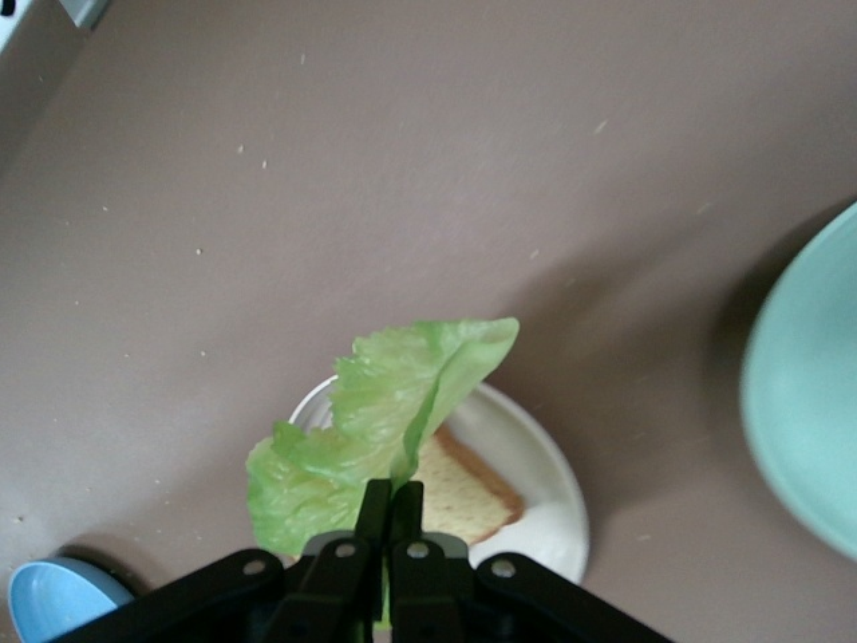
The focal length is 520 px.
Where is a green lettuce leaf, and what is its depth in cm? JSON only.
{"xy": [403, 381], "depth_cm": 19.0}
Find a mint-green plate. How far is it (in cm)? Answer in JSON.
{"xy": [798, 381], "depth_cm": 23.6}
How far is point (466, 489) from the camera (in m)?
0.302
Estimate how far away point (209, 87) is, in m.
0.313
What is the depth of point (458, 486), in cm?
30.3
